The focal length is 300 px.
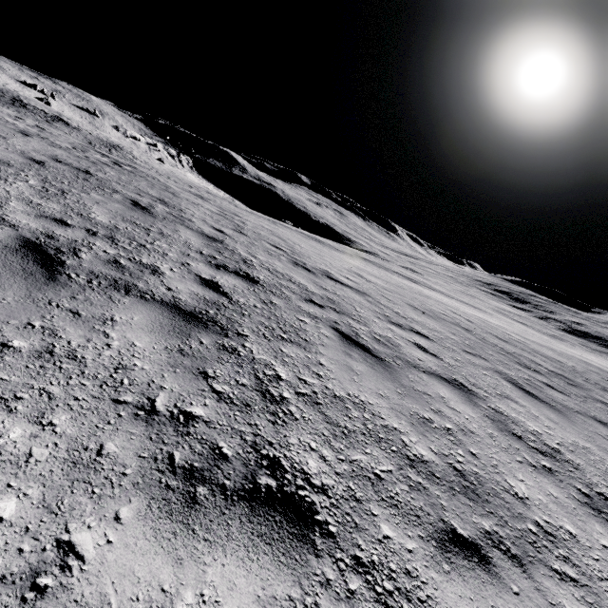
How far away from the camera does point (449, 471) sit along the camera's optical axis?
9.16ft

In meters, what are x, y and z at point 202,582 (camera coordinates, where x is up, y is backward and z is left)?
(-1.24, -1.36, 0.45)

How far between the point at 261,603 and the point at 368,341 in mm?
3934

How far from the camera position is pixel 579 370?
11.9 metres

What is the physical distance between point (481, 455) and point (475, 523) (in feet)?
3.57

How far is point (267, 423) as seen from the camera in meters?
2.42

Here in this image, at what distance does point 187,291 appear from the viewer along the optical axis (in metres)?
4.00

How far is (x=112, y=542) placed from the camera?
4.47 ft

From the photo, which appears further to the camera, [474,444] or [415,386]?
[415,386]

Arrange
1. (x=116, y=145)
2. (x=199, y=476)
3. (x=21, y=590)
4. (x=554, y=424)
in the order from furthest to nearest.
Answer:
(x=116, y=145) → (x=554, y=424) → (x=199, y=476) → (x=21, y=590)

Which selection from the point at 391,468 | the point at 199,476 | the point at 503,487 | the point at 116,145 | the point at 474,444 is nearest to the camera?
the point at 199,476

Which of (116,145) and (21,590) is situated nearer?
(21,590)

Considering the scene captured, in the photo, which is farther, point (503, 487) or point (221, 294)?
point (221, 294)

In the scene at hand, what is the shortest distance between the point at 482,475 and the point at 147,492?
2.95 m

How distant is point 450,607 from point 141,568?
1.65 m

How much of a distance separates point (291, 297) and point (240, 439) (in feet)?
11.4

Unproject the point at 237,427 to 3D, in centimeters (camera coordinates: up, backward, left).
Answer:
(-92, -225, 50)

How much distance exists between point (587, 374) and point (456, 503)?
13186 millimetres

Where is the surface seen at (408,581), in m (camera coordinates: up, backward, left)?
(-1.57, -1.72, -0.59)

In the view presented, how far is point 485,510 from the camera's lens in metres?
2.52

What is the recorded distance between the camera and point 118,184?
797cm

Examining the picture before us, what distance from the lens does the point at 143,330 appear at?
286cm

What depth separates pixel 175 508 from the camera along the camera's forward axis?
1.59 meters
